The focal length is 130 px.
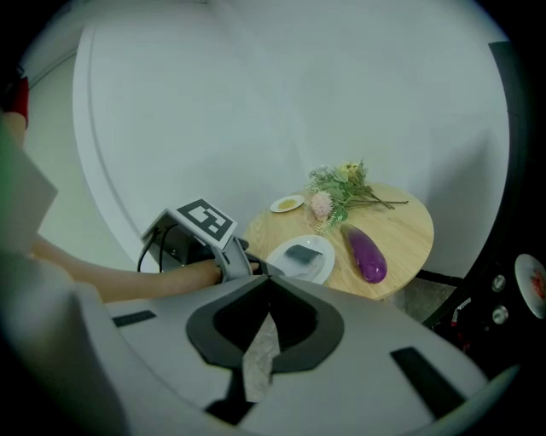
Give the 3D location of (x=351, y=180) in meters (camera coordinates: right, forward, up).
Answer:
(0.280, 0.405, 0.120)

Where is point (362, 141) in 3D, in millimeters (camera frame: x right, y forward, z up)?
(428, 493, 349)

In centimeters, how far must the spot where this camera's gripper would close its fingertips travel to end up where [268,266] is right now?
6.7

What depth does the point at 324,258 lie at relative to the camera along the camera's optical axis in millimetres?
240

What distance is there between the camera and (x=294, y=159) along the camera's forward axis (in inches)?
30.56

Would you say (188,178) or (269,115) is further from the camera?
(269,115)

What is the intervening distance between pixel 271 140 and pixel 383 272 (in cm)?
85.0

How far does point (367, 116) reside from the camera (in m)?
0.412

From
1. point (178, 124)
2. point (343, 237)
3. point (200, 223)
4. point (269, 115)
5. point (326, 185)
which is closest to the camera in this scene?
point (200, 223)

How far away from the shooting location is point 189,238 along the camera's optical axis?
0.119 meters

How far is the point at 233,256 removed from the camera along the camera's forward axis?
12.1cm

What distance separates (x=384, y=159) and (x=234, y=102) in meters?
0.867

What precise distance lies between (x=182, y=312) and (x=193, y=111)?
0.877 m

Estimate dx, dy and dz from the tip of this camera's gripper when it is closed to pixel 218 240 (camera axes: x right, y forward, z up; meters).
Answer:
(-0.044, 0.011, 0.028)

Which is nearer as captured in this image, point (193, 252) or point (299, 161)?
point (193, 252)

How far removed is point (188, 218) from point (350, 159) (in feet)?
2.383

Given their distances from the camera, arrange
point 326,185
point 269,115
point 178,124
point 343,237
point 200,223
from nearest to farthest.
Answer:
point 200,223, point 343,237, point 326,185, point 178,124, point 269,115

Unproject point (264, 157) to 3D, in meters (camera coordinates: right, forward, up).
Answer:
(-0.051, 0.756, 0.358)

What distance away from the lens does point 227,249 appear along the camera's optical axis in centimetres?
11.9

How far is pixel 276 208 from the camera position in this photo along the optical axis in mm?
552

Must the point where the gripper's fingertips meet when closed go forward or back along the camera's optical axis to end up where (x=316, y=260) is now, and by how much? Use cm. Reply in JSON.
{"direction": "forward", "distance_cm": 12.8}

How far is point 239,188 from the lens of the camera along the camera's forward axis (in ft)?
2.382

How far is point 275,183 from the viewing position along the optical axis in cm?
81.8

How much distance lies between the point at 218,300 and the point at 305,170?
0.812 meters

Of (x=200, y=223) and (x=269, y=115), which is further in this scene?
(x=269, y=115)

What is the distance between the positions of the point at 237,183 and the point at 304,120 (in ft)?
1.732

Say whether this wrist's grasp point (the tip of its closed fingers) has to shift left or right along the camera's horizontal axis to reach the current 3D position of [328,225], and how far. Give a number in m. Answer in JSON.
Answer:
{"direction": "right", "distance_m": 0.148}
